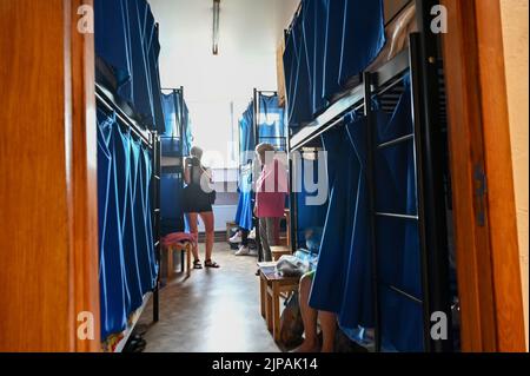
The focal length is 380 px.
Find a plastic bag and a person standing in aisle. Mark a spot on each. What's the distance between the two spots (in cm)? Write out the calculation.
Plastic bag: at (291, 266), depth ≈ 255.2 cm
Person standing in aisle: at (199, 203), depth ≈ 459.3 cm
Difference across the image ≈ 103.6 cm
Depth difference = 459.3 − 255.2 = 204.1 cm
Straight-line distance = √(difference across the image² + depth difference²) = √(103.6² + 204.1²) = 228.9 cm
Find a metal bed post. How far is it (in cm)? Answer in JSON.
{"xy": [372, 204], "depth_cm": 187.9}
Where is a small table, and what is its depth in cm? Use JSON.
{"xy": [273, 295], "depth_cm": 246.4}
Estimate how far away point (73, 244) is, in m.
1.06
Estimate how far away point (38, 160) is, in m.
1.05
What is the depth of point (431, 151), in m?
1.46
